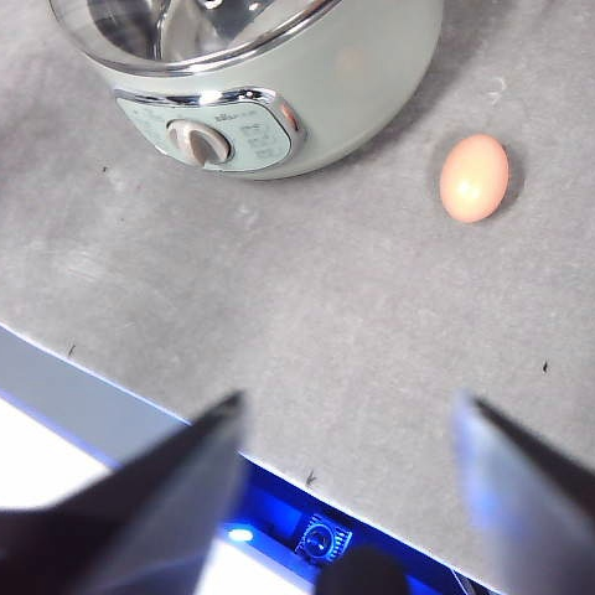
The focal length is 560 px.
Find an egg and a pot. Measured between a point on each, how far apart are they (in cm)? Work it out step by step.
Egg: at (474, 177), depth ≈ 35.0 cm
Pot: at (343, 87), depth ≈ 34.1 cm
Offset in the image plane ≈ 9.7 cm
Depth offset = 35.0 − 34.1 = 0.9 cm
Total distance = √(offset in the image plane² + depth offset²) = √(9.7² + 0.9²) = 9.7 cm
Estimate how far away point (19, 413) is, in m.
0.435
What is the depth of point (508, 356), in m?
0.349
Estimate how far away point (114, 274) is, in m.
0.449
